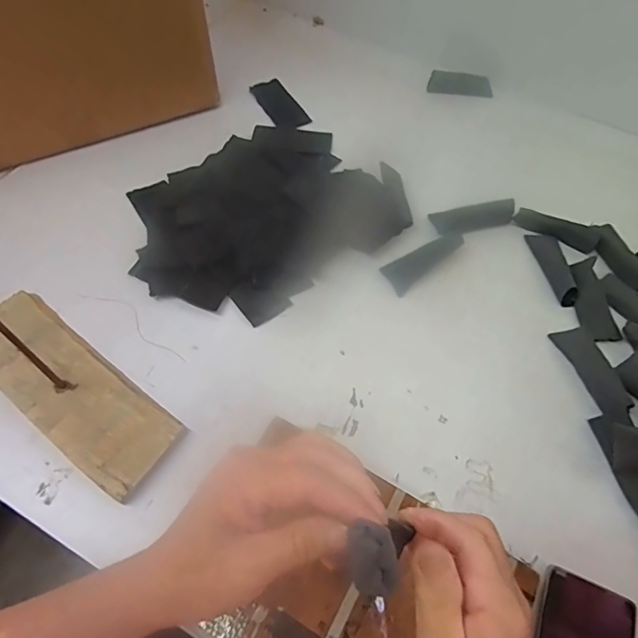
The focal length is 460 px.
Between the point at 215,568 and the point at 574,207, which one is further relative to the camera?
the point at 574,207

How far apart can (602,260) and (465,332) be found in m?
0.221

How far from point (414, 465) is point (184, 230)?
38.3 centimetres

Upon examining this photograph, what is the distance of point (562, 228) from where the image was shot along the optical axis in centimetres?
60.7

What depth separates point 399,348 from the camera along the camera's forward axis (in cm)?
51.7

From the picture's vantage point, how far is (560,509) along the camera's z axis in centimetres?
43.2

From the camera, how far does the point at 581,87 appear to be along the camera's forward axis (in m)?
0.786

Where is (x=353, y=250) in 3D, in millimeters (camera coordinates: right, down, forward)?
(42, -84, 565)

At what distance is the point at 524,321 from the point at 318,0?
2.305 feet

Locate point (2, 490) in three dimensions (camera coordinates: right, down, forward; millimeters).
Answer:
(-293, 158, 425)

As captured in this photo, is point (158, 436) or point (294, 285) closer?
point (158, 436)

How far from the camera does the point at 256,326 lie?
1.719 feet

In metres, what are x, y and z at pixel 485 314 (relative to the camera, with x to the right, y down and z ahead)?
(0.197, -0.005, 0.545)

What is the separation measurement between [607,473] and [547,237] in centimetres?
29.9

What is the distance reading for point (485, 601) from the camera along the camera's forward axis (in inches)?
8.39

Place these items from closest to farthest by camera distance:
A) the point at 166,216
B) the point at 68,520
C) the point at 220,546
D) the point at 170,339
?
the point at 220,546 < the point at 68,520 < the point at 170,339 < the point at 166,216

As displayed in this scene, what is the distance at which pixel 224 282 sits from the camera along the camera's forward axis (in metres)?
0.534

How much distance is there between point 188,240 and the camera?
56.0 cm

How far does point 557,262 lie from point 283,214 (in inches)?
13.73

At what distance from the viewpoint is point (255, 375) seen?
0.495 meters

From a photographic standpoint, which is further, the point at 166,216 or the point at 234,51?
the point at 234,51

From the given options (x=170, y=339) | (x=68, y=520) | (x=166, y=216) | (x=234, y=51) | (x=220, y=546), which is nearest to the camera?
(x=220, y=546)

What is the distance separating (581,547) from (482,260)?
32.5 centimetres
